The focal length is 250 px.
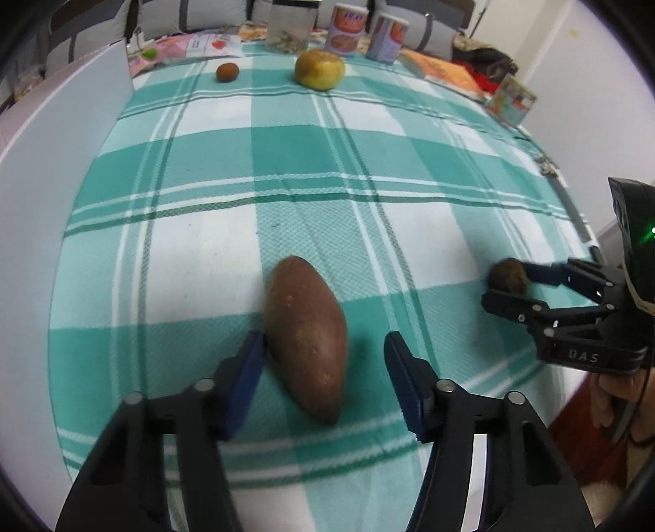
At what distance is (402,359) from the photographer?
0.301 feet

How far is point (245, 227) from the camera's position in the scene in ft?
0.516

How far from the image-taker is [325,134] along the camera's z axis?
21.8cm

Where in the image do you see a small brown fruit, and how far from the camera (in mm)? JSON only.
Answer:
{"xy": [227, 72], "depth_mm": 231}

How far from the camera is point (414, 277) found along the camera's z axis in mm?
166

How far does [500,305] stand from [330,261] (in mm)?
124

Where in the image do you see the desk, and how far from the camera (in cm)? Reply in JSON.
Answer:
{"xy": [327, 155], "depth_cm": 20.3}

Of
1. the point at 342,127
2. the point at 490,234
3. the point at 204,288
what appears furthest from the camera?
the point at 342,127

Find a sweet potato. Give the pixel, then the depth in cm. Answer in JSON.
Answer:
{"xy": [307, 319], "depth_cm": 11.0}

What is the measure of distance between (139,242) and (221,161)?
0.091m

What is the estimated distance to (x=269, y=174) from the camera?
0.181 meters

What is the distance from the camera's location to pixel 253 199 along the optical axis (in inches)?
6.62

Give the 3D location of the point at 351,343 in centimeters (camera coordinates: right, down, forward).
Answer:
(1.5, 4.1, 13.8)

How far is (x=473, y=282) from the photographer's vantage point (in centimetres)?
17.6

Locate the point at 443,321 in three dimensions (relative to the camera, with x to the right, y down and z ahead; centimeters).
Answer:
(8.1, 3.4, 15.6)

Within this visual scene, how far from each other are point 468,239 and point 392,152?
112 millimetres

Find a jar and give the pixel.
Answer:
(286,29)

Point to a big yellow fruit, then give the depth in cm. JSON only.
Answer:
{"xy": [320, 69], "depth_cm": 22.8}

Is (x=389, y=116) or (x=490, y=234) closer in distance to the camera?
(x=490, y=234)

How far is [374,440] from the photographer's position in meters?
0.116

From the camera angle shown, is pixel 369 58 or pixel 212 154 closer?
pixel 212 154

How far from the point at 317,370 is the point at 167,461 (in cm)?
10.3
